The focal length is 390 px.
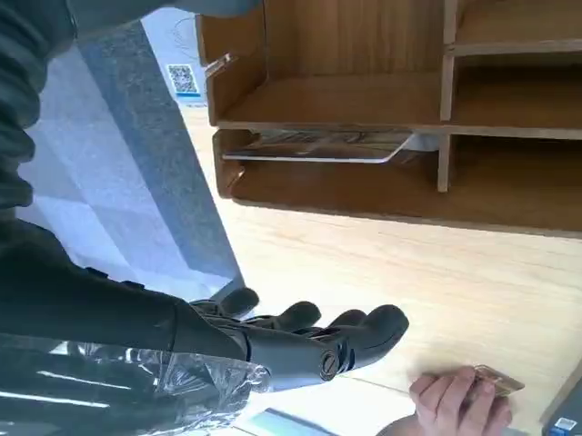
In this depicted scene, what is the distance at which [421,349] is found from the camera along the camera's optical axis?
45.9 cm

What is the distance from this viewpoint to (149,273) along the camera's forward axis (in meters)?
2.31

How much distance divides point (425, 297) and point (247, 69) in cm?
29.0

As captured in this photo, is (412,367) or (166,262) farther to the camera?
(166,262)

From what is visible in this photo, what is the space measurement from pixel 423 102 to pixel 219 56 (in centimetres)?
9.2

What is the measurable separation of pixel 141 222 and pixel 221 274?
0.47 metres

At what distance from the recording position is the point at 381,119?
0.490 ft

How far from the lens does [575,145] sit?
0.523ft

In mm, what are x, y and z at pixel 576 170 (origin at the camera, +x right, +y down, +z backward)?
(110, -18, -148)

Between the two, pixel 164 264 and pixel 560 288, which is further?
pixel 164 264

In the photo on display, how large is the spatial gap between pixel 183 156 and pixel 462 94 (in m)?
1.45

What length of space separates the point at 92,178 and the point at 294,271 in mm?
1723

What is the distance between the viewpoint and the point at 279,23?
198 millimetres

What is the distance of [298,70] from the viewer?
0.21 metres

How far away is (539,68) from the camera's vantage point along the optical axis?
0.16 meters

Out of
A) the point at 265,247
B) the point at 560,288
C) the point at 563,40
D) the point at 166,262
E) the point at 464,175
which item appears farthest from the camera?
the point at 166,262

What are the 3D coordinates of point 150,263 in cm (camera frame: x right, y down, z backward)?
(-79.0, 25.9, -222.4)

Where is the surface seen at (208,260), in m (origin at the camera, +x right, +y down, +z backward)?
(-0.401, 0.207, -1.926)

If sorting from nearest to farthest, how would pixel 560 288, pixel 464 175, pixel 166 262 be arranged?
pixel 464 175
pixel 560 288
pixel 166 262

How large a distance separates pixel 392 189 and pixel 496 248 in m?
0.19

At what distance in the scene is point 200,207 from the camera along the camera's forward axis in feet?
5.46

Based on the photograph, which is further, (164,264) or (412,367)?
(164,264)

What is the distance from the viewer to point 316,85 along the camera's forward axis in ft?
0.63
